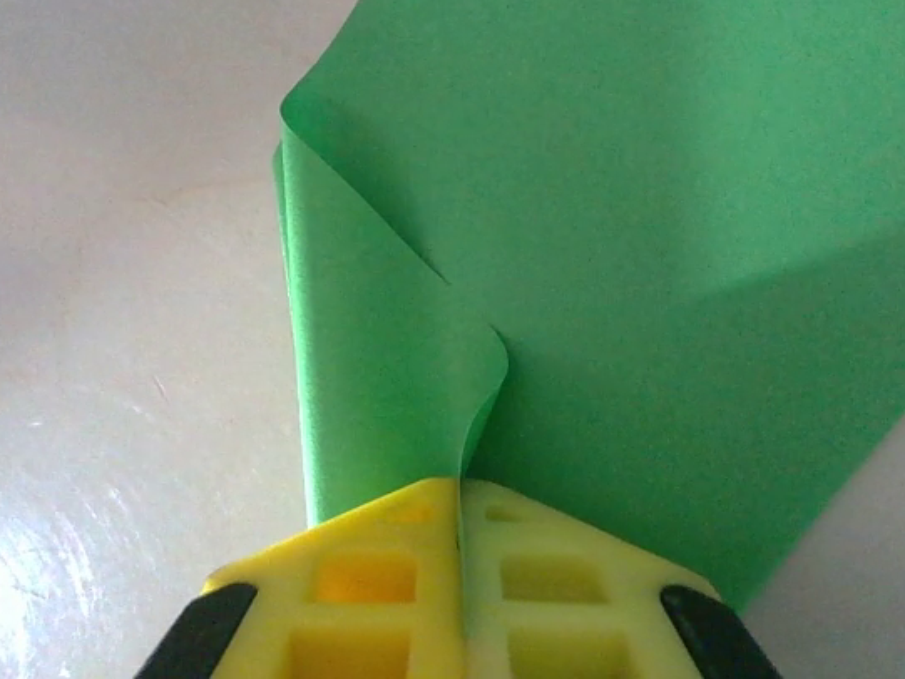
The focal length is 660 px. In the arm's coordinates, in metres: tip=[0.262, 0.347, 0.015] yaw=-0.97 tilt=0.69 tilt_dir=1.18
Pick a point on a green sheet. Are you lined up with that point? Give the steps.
Green sheet: at (671, 117)
Going straight down, the gripper lands at: (468, 507)
Offset right in the image ≈ 0.030 m
Offset up in the image ≈ 0.055 m
Image right, in the arm's axes = (cos(yaw), sin(yaw)) = (cos(-0.97), sin(-0.97)) = (0.565, -0.825)
Image up, in the arm's axes = (-sin(yaw), cos(yaw)) = (0.825, 0.565)
Move = offset right × image right + offset up × image up = 0.030 × (0.565, -0.825) + 0.055 × (0.825, 0.565) = (0.062, 0.006) m
Target = tip + move = (0.262, 0.347) + (0.062, 0.006) = (0.324, 0.353) m
Distance to move = √(0.062² + 0.006²) = 0.062 m
Lined up (within 0.02 m)? 0.062 ≥ 0.02, so no
